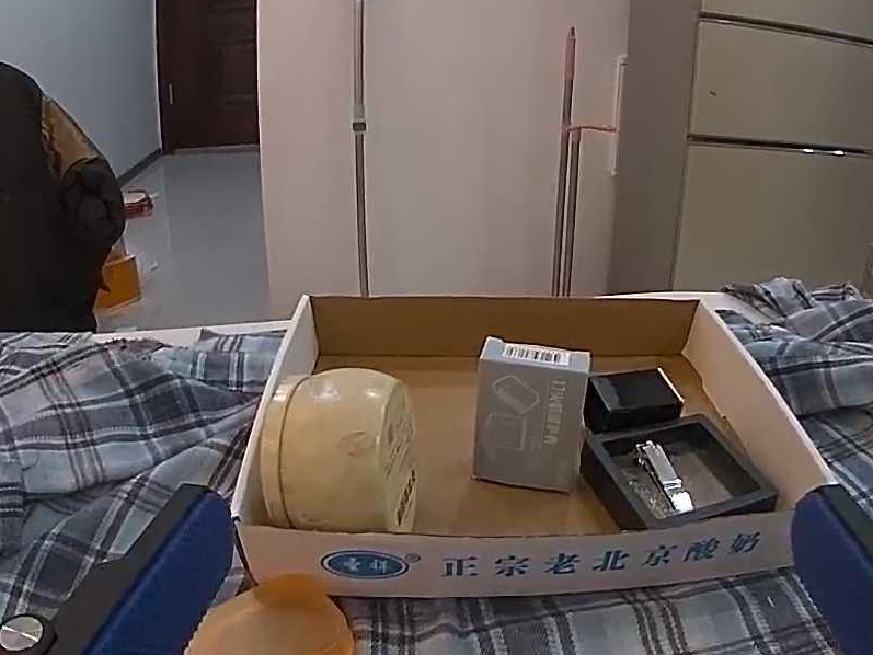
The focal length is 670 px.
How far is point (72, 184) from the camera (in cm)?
116.9
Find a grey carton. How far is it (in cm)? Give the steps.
Position in the image: (532, 426)
Endpoints: (476, 408), (584, 423)
Size in pixels = √((584 − 476)² + (423 − 408)²) = 109 px
True size ≈ 4.7 cm
Distance from the camera = focal length × true size ÷ size in pixels = 670 × 4.7 ÷ 109 = 28.9 cm
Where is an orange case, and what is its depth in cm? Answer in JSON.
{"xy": [264, 651], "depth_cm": 19.0}
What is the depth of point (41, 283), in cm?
114.7
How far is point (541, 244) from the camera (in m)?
1.825
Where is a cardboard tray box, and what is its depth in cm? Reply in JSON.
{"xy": [516, 569], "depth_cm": 23.1}
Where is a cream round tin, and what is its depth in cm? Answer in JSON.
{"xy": [341, 454], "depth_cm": 22.0}
